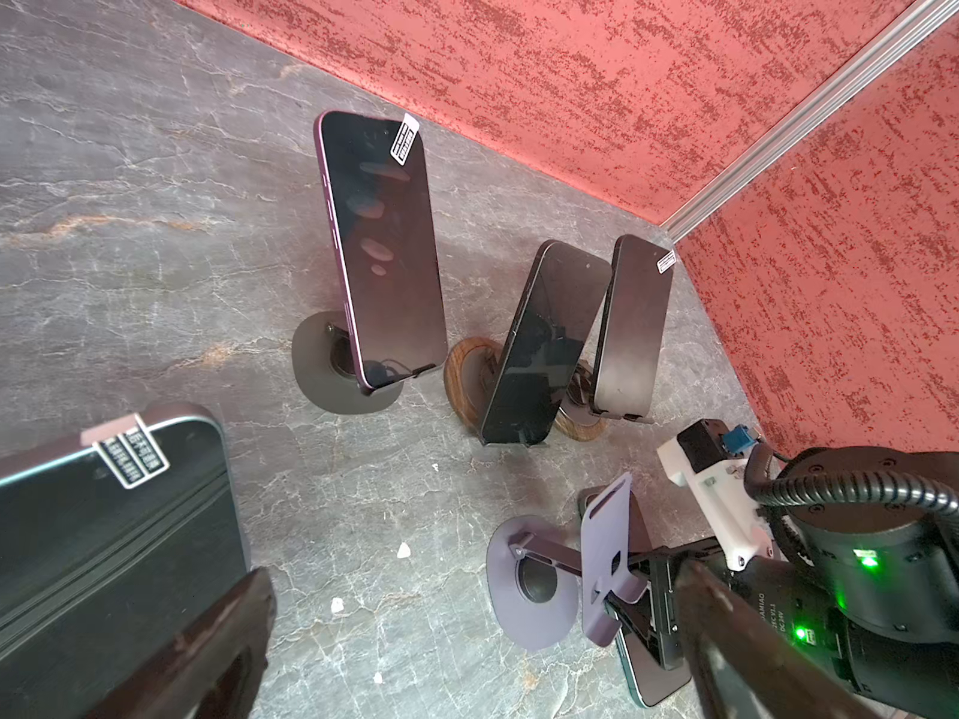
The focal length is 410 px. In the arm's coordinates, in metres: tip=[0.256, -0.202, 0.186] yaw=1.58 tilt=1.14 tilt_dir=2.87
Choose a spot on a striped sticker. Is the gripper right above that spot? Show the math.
Striped sticker: at (135, 458)
Going straight down, the gripper lands at: (302, 628)
Gap right in the picture ≈ -0.078 m
Gap up in the picture ≈ 0.029 m
Picture right, in the arm's axes = (cos(yaw), sin(yaw)) = (cos(1.58), sin(1.58)) = (-0.009, 1.000)
Picture up, in the arm's axes = (-sin(yaw), cos(yaw)) = (-1.000, -0.009)
Move = gap right × picture right + gap up × picture up = -0.078 × (-0.009, 1.000) + 0.029 × (-1.000, -0.009) = (-0.028, -0.078) m
Target = tip + move = (0.256, -0.202) + (-0.028, -0.078) = (0.228, -0.280) m
Length of the move = √((-0.028)² + (-0.078)²) = 0.083 m
Lined up (within 0.02 m)? 0.083 ≥ 0.02, so no
